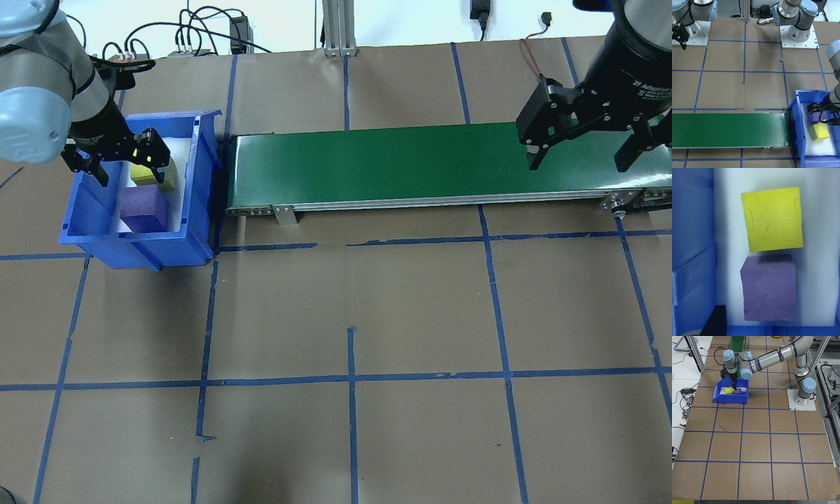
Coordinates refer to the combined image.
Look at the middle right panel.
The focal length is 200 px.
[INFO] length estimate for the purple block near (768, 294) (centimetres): 8.1
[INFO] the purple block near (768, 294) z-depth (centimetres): 21.5
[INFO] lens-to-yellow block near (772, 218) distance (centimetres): 20.1
